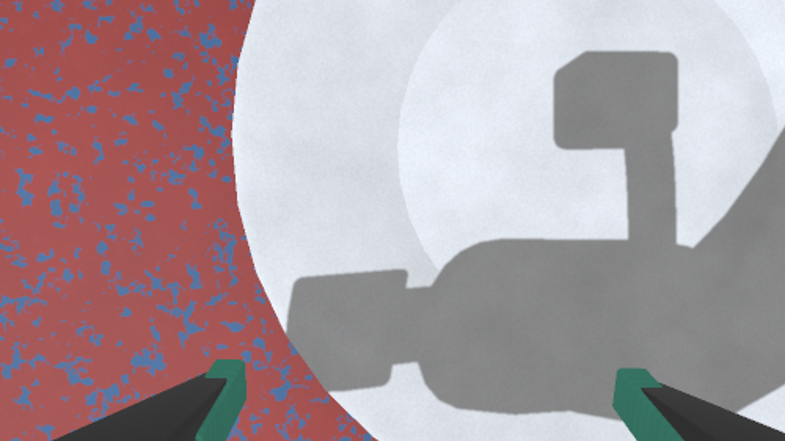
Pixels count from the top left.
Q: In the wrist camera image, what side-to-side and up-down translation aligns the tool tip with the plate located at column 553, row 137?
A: right by 0.044 m, up by 0.051 m
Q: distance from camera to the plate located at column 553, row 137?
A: roughly 0.190 m
